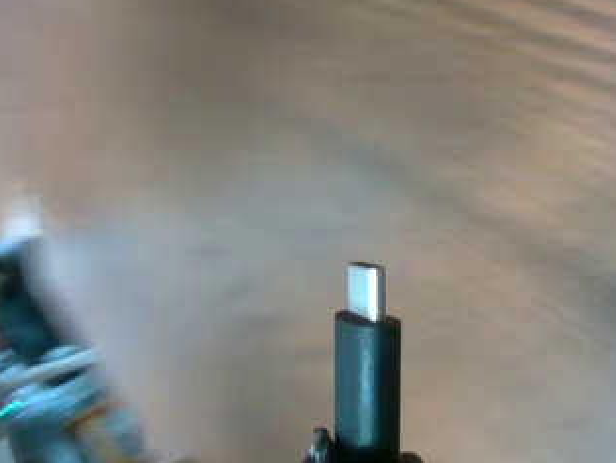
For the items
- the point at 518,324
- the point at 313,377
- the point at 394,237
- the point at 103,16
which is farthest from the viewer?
the point at 103,16

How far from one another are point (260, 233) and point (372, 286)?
22.7 centimetres

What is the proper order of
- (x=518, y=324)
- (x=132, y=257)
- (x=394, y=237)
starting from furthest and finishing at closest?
1. (x=132, y=257)
2. (x=394, y=237)
3. (x=518, y=324)

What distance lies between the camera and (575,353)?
16.1 cm

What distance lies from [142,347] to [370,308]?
515mm

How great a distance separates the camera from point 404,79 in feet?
0.647

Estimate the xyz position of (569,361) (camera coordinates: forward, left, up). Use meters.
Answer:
(0.163, -0.070, -0.035)

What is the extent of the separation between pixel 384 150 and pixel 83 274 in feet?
1.883

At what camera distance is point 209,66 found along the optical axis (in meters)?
0.319

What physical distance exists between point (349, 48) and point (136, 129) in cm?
25.7

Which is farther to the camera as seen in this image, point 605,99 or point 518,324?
point 518,324

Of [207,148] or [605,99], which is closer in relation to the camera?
[605,99]

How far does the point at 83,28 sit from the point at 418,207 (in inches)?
15.09

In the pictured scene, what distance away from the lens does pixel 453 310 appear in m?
0.200

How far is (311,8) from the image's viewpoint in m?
0.232

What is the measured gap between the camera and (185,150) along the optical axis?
37.2 cm

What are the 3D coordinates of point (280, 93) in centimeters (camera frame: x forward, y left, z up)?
(26.6, 1.0, 5.6)

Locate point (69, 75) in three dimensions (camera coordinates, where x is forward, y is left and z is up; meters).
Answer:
(0.570, 0.199, 0.131)

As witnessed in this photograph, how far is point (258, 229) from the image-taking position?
313 mm

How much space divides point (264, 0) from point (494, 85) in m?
0.127

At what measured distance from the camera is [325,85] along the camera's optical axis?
235 millimetres

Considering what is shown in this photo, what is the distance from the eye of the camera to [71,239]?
2.407ft

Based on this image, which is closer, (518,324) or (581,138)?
(581,138)
